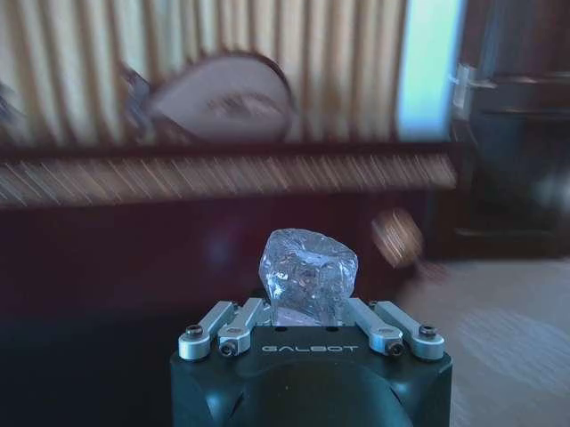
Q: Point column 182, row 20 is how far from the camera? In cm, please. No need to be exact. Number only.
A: 172
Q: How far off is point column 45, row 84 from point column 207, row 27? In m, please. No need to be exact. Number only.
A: 0.86
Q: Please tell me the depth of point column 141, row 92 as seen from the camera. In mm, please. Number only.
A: 1500
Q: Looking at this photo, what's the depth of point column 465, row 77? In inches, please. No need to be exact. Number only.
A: 61
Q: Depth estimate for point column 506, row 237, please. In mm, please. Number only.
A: 1806
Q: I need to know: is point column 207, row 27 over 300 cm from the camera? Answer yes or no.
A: no
